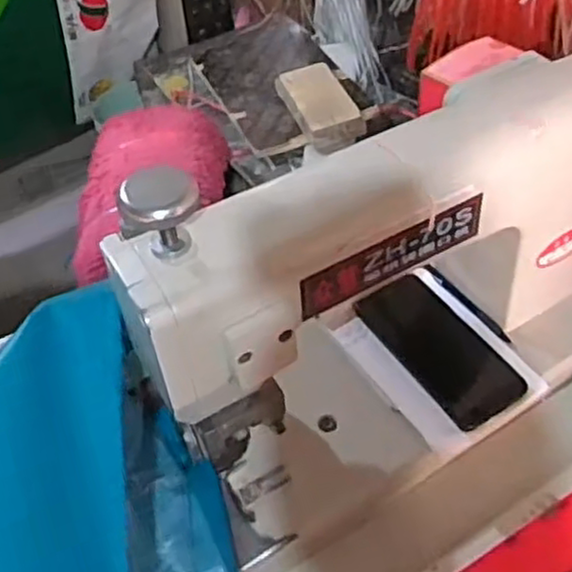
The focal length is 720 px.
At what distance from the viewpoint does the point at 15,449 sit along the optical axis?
47.2 cm

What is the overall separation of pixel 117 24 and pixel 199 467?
137.0 centimetres

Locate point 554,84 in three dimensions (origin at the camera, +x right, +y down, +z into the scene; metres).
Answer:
(0.225, -0.169, 0.602)

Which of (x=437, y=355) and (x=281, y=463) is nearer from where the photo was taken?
(x=281, y=463)

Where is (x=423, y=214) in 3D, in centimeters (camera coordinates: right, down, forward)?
(10.0, -5.3, 53.2)

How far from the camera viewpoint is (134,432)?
2.082 ft

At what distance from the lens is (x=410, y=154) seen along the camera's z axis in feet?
1.80

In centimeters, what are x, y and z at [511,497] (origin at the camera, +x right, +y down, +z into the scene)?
(19.1, 17.8, 64.2)

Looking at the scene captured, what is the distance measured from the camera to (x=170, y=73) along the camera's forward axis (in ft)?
5.47

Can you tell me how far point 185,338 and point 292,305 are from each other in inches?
3.13

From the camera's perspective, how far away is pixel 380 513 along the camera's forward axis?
0.62 meters

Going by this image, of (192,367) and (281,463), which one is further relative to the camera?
(281,463)

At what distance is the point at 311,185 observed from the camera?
1.647 ft

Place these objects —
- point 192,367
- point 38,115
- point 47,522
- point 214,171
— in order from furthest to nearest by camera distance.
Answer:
point 38,115 > point 214,171 > point 192,367 > point 47,522

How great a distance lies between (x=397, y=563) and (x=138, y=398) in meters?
0.26

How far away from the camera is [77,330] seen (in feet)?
1.75

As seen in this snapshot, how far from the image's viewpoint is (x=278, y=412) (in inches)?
24.34

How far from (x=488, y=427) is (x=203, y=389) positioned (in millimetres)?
275

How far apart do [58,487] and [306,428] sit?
0.25m

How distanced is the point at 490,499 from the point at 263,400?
8.32 inches

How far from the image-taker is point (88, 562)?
0.45 metres

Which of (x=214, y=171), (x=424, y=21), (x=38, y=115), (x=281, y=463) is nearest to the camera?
(x=281, y=463)

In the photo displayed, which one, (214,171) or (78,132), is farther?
(78,132)
